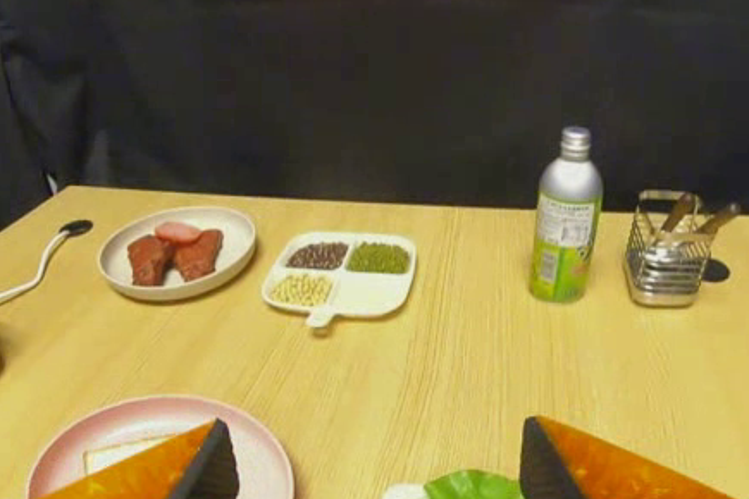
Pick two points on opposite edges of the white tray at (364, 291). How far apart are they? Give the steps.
True size ~ 16.7 cm
Edges: (264, 279), (412, 279)
Size in the image = 412 - 264 = 148 px
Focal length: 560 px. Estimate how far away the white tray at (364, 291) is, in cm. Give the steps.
Depth = focal length * true size / size in the image = 560 * 16.7 / 148 = 63.2 cm
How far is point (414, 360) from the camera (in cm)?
49.9
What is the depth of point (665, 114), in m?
0.73
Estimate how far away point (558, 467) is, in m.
0.11
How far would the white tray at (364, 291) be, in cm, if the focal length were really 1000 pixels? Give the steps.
Depth = focal length * true size / size in the image = 1000 * 16.7 / 148 = 112.8 cm
